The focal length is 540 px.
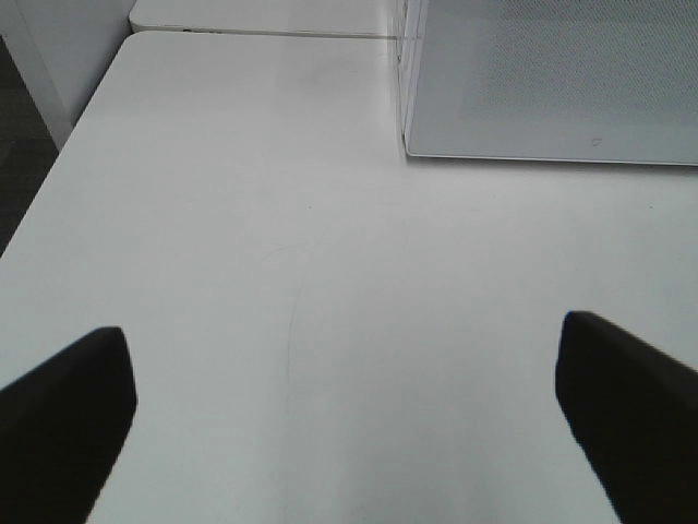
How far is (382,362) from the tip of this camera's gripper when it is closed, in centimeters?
27.5

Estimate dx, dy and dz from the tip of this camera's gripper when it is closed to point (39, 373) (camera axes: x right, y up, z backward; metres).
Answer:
(-0.054, 0.008, 0.025)

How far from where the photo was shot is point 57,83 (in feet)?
1.84

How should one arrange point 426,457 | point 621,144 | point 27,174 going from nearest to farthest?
1. point 426,457
2. point 621,144
3. point 27,174

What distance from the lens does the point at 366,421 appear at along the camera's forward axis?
35.9 centimetres

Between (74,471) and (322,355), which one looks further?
(322,355)

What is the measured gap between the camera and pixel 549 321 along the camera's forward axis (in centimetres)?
41.3

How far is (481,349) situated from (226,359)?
7.32 inches

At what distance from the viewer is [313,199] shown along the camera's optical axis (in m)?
0.50

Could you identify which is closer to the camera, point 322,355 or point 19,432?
point 19,432

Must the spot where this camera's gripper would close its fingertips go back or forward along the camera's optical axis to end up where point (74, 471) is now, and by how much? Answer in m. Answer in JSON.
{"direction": "back", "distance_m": 0.023}

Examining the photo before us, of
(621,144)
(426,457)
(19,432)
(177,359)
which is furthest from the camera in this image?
(621,144)

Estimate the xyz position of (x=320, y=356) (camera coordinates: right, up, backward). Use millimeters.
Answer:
(-20, -86, -391)

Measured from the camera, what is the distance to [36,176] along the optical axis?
1447mm

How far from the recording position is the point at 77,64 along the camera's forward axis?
60.1 centimetres

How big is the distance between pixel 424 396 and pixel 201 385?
15.5cm

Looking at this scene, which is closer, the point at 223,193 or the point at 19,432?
the point at 19,432

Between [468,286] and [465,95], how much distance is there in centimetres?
16.5

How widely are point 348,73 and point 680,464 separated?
2.013ft

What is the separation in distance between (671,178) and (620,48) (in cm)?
16.0

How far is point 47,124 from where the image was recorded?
0.59 metres

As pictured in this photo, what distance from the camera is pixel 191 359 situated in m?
0.39

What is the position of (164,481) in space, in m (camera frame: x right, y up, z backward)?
(-0.112, -0.149, -0.333)

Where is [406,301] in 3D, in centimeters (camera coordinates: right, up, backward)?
(4.7, -5.0, -42.4)

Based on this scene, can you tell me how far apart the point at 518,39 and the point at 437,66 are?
64 mm

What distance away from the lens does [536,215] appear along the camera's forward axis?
488 millimetres

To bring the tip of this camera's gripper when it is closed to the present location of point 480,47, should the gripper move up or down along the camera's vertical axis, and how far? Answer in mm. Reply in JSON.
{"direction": "up", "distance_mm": 184}
